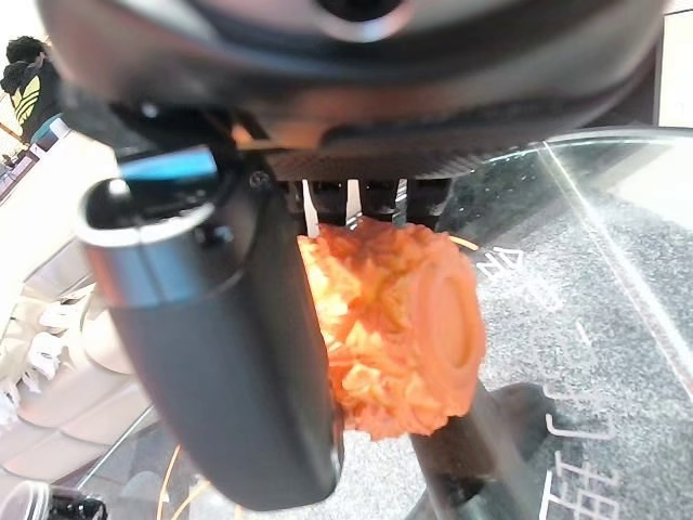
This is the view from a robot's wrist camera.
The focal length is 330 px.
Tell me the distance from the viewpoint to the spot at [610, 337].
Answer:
~13.6 cm.
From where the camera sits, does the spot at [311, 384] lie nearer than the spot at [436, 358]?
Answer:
Yes.
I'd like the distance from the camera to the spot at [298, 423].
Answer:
~6.7 cm.
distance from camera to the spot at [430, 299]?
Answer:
~9.7 cm.
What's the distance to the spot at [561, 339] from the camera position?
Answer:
~14.4 cm.
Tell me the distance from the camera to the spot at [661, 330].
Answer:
~12.8 cm.
